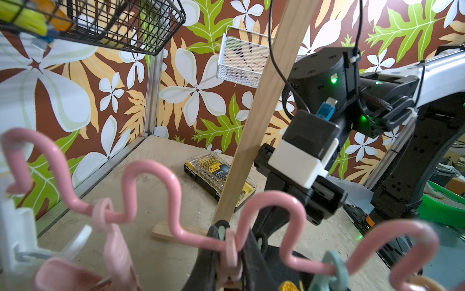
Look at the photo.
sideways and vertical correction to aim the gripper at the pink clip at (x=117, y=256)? 6.2 centimetres to the left and 0.4 centimetres down should do it.
